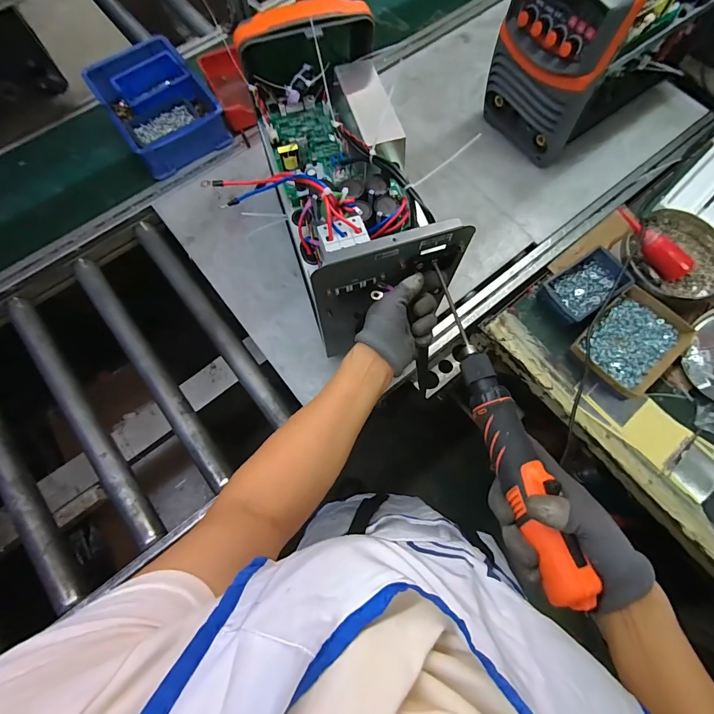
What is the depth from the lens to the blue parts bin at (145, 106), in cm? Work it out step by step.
Opposite edges: (124, 51), (198, 159)
Actual size across the view ≈ 30.3 cm
Size in pixels = sqrt((198 - 124)^2 + (159 - 51)^2) = 131 px
Focal length ≈ 370 px
Depth = focal length * actual size / size in pixels = 370 * 30.3 / 131 = 85.6 cm
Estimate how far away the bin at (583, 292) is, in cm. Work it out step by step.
Opposite edges: (550, 313), (618, 259)
Actual size across the view ≈ 16.2 cm
Size in pixels = sqrt((618 - 550)^2 + (313 - 259)^2) = 87 px
Depth = focal length * actual size / size in pixels = 370 * 16.2 / 87 = 68.9 cm
